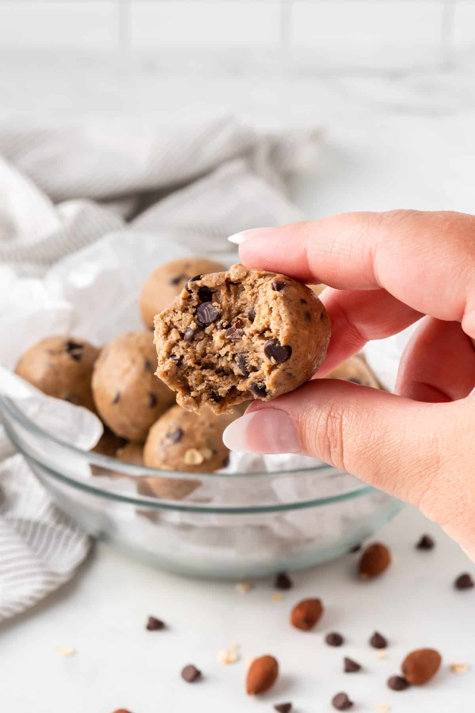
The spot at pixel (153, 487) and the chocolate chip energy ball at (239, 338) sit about 6.6 centimetres from each other.
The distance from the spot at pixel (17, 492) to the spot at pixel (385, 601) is 11.1 centimetres.
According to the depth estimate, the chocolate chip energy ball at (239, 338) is 25.4 centimetres from the camera.
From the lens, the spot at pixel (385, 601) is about 32.6 centimetres away.
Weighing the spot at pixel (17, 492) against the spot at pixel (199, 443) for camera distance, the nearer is the spot at pixel (199, 443).
